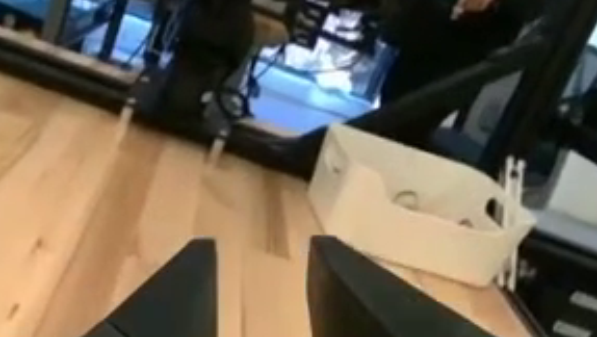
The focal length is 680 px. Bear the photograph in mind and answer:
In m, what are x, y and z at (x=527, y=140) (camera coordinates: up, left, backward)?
(0.033, -0.262, -0.825)

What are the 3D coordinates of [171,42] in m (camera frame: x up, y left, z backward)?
(0.140, 0.142, -0.736)

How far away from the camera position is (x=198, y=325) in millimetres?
76

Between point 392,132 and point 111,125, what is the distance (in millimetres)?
337

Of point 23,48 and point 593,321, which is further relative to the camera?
point 593,321

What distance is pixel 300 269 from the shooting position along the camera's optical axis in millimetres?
572

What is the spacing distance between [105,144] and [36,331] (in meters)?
0.31

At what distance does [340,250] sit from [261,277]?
43.7 centimetres

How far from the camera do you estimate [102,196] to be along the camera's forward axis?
54.4cm

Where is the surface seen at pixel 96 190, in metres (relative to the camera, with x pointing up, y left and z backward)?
(-0.018, 0.170, -0.552)

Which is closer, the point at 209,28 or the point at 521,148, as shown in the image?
the point at 209,28

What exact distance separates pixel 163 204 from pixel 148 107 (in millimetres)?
185

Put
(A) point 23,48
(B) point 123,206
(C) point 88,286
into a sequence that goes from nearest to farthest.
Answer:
(C) point 88,286, (B) point 123,206, (A) point 23,48

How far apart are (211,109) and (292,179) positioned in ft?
0.41

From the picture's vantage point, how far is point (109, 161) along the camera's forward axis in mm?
617

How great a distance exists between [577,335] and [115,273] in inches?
25.36

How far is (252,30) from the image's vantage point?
29.05 inches

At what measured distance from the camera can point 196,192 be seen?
63.2 cm

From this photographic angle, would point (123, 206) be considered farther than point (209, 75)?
No

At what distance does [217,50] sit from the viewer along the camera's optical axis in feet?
2.45

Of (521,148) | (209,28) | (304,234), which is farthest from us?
(521,148)

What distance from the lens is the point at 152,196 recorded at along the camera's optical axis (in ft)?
1.91

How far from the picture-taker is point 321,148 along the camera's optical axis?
2.636ft
